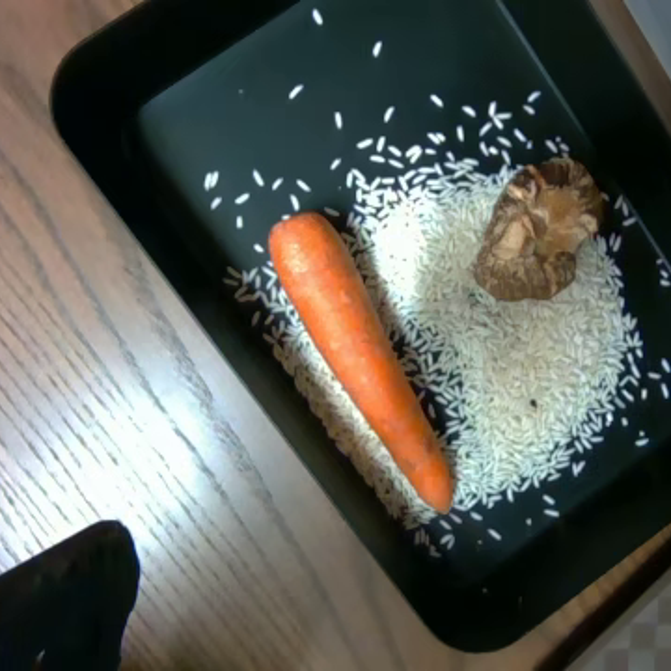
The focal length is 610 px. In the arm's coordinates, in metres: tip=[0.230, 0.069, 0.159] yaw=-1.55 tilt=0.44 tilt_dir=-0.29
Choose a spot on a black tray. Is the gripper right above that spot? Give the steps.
Black tray: pixel (172, 109)
Spot straight below the gripper: (369, 405)
Gap right in the picture ≈ -0.081 m
Gap up in the picture ≈ 0.120 m
Picture right, in the arm's axes = (cos(yaw), sin(yaw)) = (cos(-1.55), sin(-1.55)) = (0.021, -1.000)
Picture up, in the arm's axes = (-sin(yaw), cos(yaw)) = (1.000, 0.021)
Move = gap right × picture right + gap up × picture up = -0.081 × (0.021, -1.000) + 0.120 × (1.000, 0.021) = (0.118, 0.084) m
Target = tip + move = (0.230, 0.069) + (0.118, 0.084) = (0.348, 0.153) m
Distance to move = √(0.118² + 0.084²) = 0.145 m
Lined up (within 0.02 m)? 0.145 ≥ 0.02, so no
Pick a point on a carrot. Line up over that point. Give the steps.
Carrot: pixel (314, 261)
Spot straight below the gripper: (369, 405)
Gap right in the picture ≈ -0.022 m
Gap up in the picture ≈ 0.056 m
Picture right, in the arm's axes = (cos(yaw), sin(yaw)) = (cos(-1.55), sin(-1.55)) = (0.021, -1.000)
Picture up, in the arm's axes = (-sin(yaw), cos(yaw)) = (1.000, 0.021)
Move = gap right × picture right + gap up × picture up = -0.022 × (0.021, -1.000) + 0.056 × (1.000, 0.021) = (0.056, 0.023) m
Target = tip + move = (0.230, 0.069) + (0.056, 0.023) = (0.286, 0.092) m
Distance to move = √(0.056² + 0.023²) = 0.061 m
Lined up before the move (within 0.02 m)? 0.061 ≥ 0.02, so no
